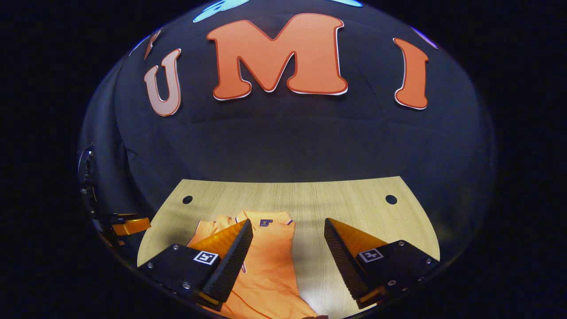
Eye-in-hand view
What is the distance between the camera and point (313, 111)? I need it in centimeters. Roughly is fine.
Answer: 35 centimeters.
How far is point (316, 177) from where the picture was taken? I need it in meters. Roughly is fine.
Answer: 0.54 meters.
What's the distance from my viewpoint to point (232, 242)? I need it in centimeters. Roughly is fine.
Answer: 10 centimeters.
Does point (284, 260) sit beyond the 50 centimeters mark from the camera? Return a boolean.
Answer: False
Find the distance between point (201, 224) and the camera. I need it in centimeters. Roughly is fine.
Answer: 38 centimeters.
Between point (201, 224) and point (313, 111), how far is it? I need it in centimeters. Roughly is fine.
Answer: 53 centimeters.
